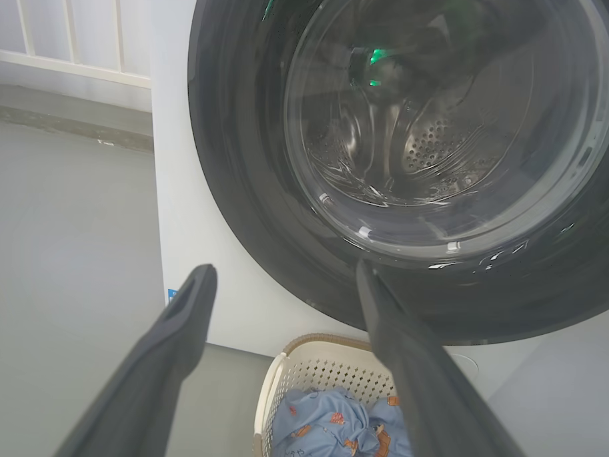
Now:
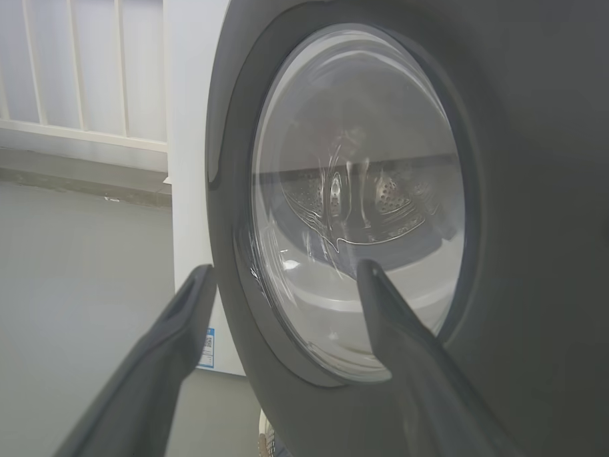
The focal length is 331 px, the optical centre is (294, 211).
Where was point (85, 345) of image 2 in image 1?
[67, 304]
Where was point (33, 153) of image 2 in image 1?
[22, 89]
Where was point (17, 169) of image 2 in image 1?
[4, 105]
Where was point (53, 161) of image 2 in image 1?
[43, 97]
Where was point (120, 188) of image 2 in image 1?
[115, 131]
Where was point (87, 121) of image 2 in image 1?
[78, 53]
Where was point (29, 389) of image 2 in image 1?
[2, 350]
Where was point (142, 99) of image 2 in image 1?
[139, 29]
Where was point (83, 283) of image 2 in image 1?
[69, 233]
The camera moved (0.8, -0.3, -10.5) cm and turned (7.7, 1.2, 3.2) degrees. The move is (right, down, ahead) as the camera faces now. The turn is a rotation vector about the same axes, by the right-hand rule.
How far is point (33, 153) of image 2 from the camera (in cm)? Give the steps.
Same point in image 1: (22, 89)
Lens distortion: too large to triangulate
Estimated depth ≈ 136.2 cm
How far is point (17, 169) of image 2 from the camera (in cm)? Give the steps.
Same point in image 1: (4, 105)
Lens distortion: too large to triangulate
Estimated depth ≈ 123.8 cm
